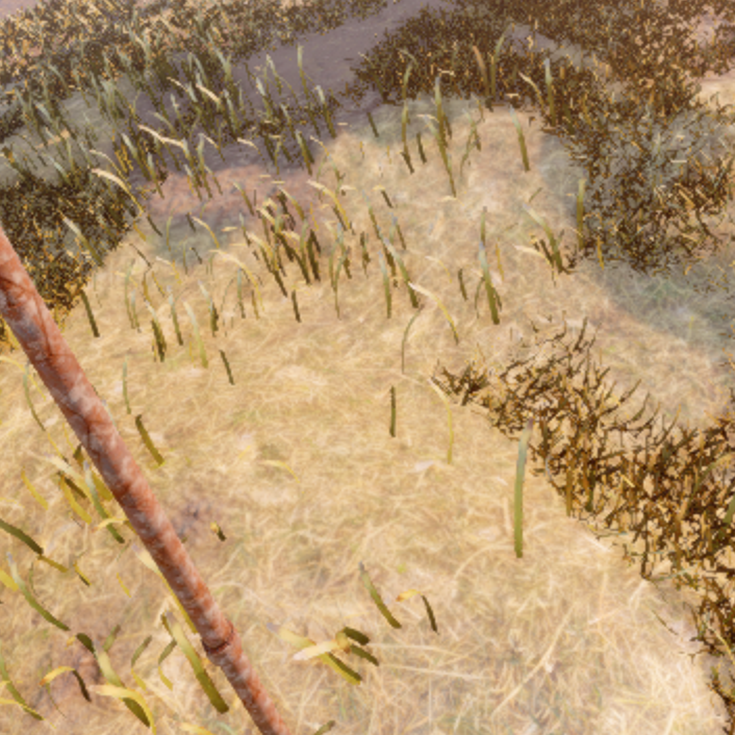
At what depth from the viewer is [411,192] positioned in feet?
33.0

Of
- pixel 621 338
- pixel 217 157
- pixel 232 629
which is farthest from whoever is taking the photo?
pixel 217 157

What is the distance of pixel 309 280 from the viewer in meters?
9.46

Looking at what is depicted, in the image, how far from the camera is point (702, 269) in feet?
25.6

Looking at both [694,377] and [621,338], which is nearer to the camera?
[694,377]

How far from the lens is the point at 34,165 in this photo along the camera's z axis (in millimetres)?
12629

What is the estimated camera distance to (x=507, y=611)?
530 cm

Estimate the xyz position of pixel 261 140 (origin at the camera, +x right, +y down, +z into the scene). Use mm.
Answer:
(-1908, -4085, 11372)

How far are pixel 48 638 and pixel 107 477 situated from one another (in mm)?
3520

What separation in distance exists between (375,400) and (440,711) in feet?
11.0

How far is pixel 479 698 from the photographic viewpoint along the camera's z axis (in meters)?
5.01

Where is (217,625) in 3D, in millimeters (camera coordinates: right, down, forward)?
(-848, 1405, 3952)

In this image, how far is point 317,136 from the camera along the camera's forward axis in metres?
11.1

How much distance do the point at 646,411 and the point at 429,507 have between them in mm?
2643

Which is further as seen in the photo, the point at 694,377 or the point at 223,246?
the point at 223,246

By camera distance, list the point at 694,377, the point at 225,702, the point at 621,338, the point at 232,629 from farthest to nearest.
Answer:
the point at 621,338, the point at 694,377, the point at 225,702, the point at 232,629

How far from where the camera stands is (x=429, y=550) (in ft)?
19.2

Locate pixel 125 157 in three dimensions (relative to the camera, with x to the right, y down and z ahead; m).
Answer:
(-4.38, -3.82, 11.42)

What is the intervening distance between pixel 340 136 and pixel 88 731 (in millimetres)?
8865

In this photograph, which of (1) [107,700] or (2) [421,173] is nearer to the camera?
(1) [107,700]

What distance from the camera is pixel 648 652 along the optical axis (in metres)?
4.91

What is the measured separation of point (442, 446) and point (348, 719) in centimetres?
268

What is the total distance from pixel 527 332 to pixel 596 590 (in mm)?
3611
